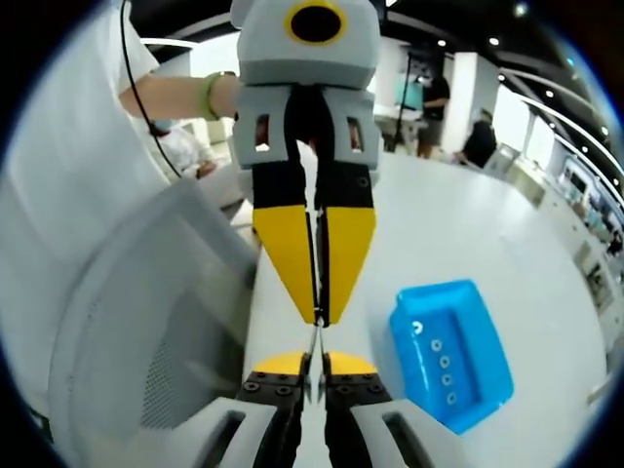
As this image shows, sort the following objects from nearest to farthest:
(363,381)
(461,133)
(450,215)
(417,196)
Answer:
(363,381), (450,215), (417,196), (461,133)

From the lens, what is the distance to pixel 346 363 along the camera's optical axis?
0.290 feet

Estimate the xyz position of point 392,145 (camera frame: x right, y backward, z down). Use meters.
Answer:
(0.814, -1.834, -1.102)

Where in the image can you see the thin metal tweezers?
(312, 343)

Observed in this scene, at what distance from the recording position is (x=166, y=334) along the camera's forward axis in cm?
15.9

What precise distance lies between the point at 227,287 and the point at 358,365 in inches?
8.59

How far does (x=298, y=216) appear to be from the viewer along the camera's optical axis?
0.264 feet

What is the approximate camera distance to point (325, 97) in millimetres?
91

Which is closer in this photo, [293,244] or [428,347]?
[293,244]

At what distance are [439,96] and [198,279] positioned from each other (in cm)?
276.9

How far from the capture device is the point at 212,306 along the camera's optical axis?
226 mm

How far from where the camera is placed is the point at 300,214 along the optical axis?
8.0 centimetres

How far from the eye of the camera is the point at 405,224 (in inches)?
14.72

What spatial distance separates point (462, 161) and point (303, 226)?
6.192 feet

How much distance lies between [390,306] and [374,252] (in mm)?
99

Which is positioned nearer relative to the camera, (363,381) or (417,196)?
(363,381)

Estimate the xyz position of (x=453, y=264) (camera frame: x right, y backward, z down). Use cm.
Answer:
(24.6, -30.3, 2.3)

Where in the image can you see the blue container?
(487,374)

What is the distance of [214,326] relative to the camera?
0.218m
